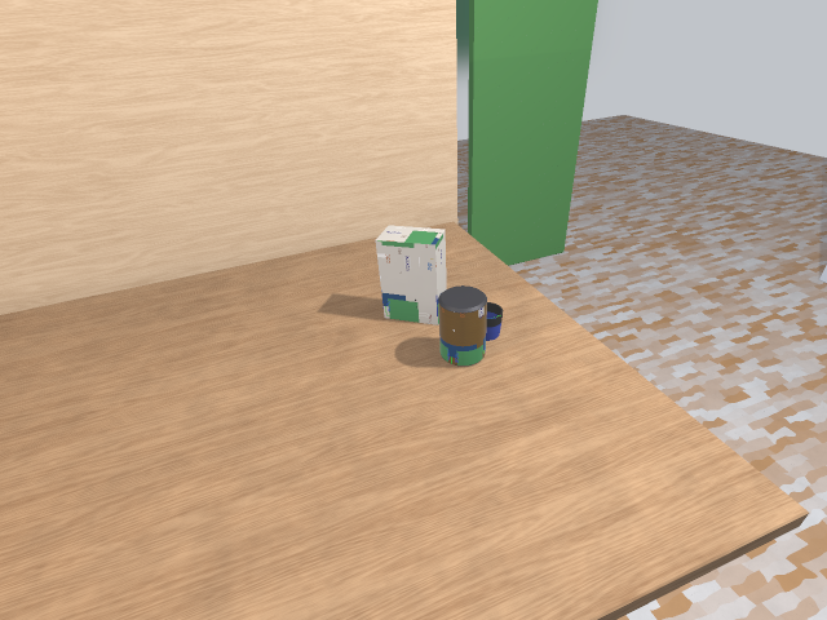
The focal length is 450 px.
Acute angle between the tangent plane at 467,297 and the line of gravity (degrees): 90
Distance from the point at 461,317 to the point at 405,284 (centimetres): 16.3
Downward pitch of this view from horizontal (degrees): 33
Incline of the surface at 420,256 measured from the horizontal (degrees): 90
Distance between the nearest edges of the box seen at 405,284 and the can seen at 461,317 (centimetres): 5.3
